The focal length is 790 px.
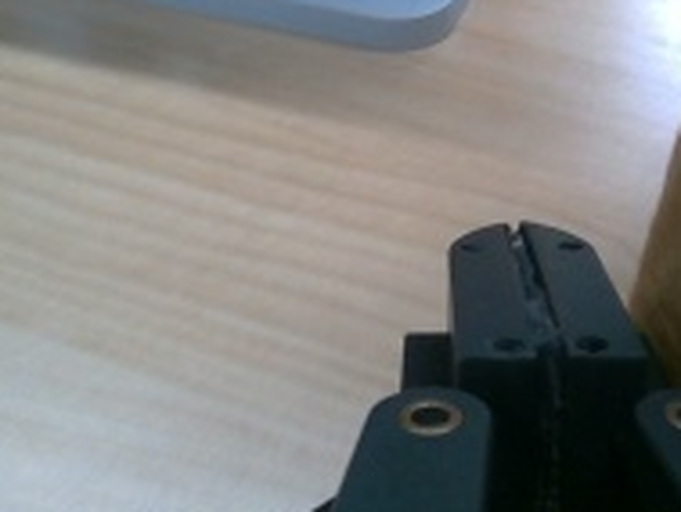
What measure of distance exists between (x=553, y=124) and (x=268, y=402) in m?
0.12

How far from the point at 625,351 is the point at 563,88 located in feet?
0.60

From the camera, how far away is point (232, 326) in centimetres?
18.5

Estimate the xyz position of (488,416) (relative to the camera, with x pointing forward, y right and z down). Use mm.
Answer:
(69, 13, 14)

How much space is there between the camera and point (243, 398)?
0.17 meters

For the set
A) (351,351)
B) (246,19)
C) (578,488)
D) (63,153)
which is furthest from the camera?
(246,19)

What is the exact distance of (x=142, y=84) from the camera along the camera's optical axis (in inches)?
9.90

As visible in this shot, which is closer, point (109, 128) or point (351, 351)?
point (351, 351)

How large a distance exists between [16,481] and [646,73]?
0.21 meters

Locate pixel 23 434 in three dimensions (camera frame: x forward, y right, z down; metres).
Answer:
(0.170, -0.064, 0.036)

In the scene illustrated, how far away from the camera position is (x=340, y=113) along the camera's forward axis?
0.24 metres

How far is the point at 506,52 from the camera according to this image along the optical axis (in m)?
0.26

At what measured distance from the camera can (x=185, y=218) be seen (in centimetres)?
21.0

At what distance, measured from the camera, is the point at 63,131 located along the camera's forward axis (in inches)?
9.35

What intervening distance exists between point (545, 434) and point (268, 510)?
9.0 cm

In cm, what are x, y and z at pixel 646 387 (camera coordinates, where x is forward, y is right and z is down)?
(7.5, 3.1, 1.3)

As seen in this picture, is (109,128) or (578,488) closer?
(578,488)

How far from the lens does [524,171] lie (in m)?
0.22

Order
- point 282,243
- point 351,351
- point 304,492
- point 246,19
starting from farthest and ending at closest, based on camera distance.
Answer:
point 246,19 → point 282,243 → point 351,351 → point 304,492

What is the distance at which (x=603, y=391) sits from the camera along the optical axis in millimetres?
75

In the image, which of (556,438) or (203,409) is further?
(203,409)

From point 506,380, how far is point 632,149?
164 millimetres
